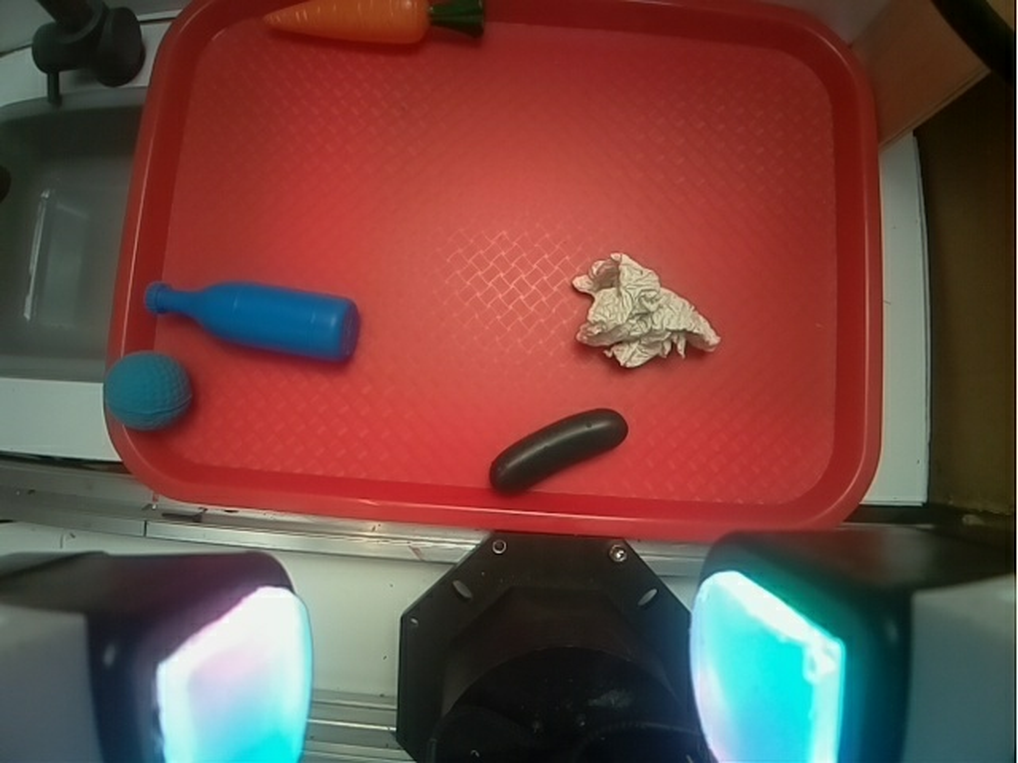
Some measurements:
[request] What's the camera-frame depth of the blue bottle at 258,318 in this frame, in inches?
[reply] 10 inches
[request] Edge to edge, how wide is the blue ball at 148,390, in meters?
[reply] 0.04 meters
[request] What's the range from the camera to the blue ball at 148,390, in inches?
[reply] 10 inches
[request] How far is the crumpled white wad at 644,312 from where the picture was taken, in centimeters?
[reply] 27 centimeters
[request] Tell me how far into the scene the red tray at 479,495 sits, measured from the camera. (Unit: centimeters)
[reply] 27 centimeters
